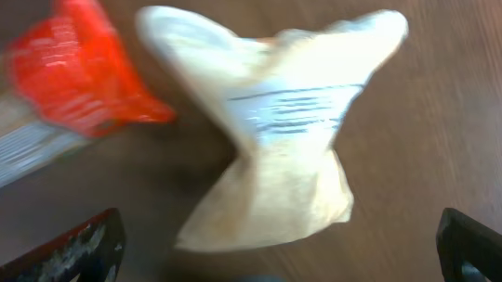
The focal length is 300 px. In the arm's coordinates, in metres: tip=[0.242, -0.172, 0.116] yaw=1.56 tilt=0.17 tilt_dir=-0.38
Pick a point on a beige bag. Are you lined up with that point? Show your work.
Beige bag: at (277, 87)
Where the gripper would land: (291, 120)
Error right in the picture ≈ -0.007 m
Error up in the picture ≈ 0.013 m
Picture right, in the arm's axes = (cos(yaw), sin(yaw)) = (cos(1.56), sin(1.56)) = (0.011, 1.000)
Picture up, in the arm's axes = (-sin(yaw), cos(yaw)) = (-1.000, 0.011)
Move = error right × picture right + error up × picture up = -0.007 × (0.011, 1.000) + 0.013 × (-1.000, 0.011) = (-0.013, -0.007) m
New position = tip + move = (0.242, -0.172) + (-0.013, -0.007) = (0.229, -0.179) m
Length of the move = √((-0.013)² + (-0.007)²) = 0.015 m
Lined up (within 0.02 m)? 0.015 < 0.02, so yes
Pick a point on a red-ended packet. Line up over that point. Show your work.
Red-ended packet: at (68, 92)
Where the gripper would land: (291, 120)
Error right in the picture ≈ -0.139 m
Error up in the picture ≈ -0.010 m, ignoring height (the point only appears above the landing spot because of the viewpoint)
Picture right, in the arm's axes = (cos(yaw), sin(yaw)) = (cos(1.56), sin(1.56)) = (0.011, 1.000)
Picture up, in the arm's axes = (-sin(yaw), cos(yaw)) = (-1.000, 0.011)
Move = error right × picture right + error up × picture up = -0.139 × (0.011, 1.000) + (-0.010) × (-1.000, 0.011) = (0.008, -0.139) m
New position = tip + move = (0.242, -0.172) + (0.008, -0.139) = (0.250, -0.311) m
Length of the move = √(0.008² + (-0.139)²) = 0.139 m
Lined up already (within 0.02 m)? 0.139 ≥ 0.02, so no
